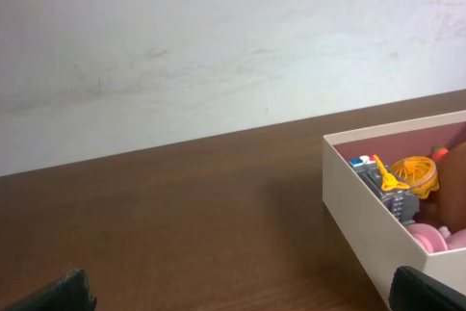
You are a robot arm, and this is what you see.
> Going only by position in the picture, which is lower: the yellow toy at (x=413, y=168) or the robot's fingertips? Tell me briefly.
In the picture, the robot's fingertips appear lower than the yellow toy at (x=413, y=168).
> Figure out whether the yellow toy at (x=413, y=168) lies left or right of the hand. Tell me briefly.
Right!
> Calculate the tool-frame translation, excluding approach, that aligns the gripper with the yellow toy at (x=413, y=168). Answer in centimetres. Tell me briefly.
It's 18.0 cm to the right and 6.9 cm down.
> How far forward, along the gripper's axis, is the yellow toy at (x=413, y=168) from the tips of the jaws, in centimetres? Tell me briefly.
About 23.0 cm along the axis.
